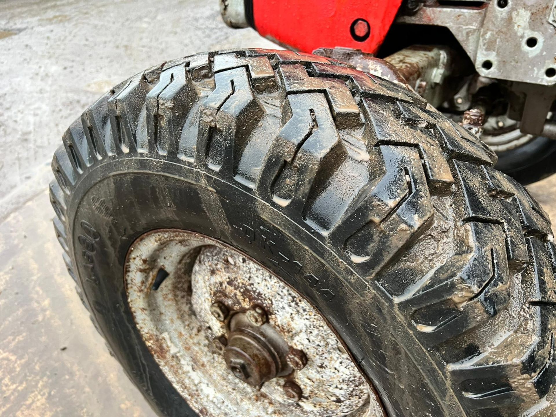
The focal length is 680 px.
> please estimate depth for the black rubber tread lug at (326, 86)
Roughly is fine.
599 mm
